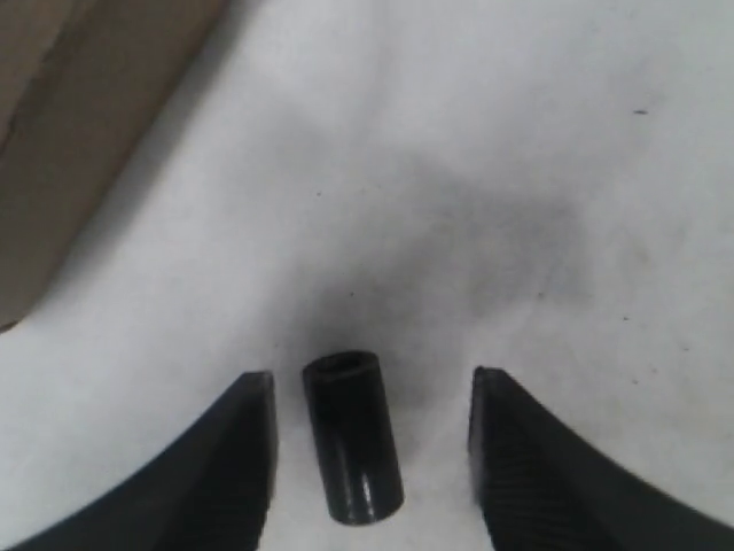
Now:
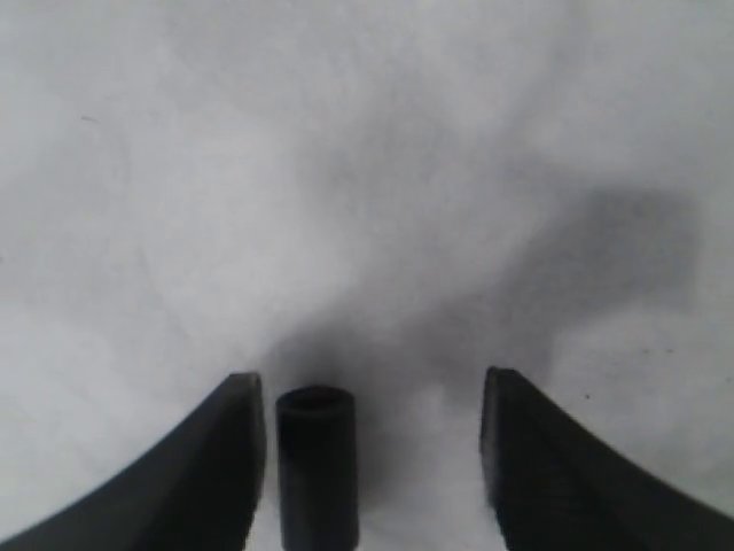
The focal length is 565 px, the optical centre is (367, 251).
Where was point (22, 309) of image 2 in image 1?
out of view
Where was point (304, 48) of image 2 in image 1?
out of view
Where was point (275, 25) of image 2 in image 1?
out of view
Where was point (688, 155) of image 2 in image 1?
[97, 466]
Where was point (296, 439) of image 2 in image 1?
moved
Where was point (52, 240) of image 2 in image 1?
out of view
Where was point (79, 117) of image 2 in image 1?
out of view
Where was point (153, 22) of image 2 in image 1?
out of view
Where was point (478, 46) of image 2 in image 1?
out of view
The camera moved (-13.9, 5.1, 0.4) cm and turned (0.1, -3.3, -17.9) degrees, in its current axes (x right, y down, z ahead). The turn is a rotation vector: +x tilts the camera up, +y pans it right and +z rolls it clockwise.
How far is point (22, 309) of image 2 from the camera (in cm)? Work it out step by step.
In image 1: out of view, so can't triangulate
Depth ≈ 13.5 cm
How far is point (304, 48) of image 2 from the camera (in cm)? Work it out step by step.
In image 1: out of view, so can't triangulate
Depth ≈ 12.6 cm
